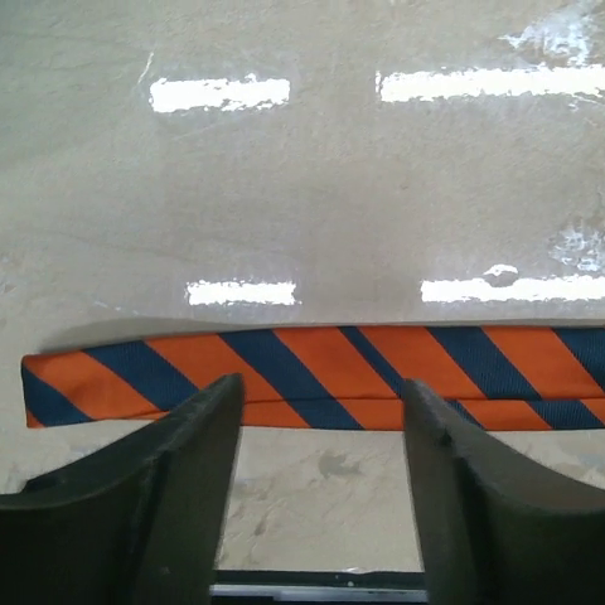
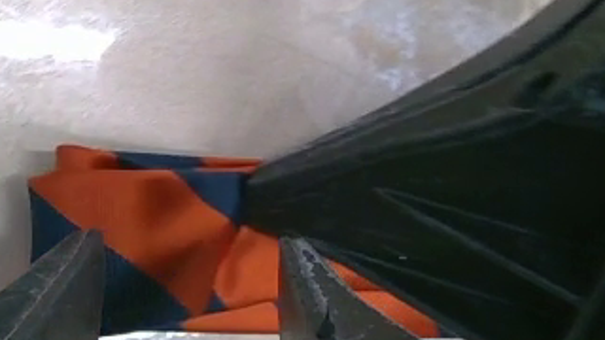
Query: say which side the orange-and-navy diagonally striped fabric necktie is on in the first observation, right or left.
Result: right
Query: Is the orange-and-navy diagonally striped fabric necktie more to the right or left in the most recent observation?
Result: left
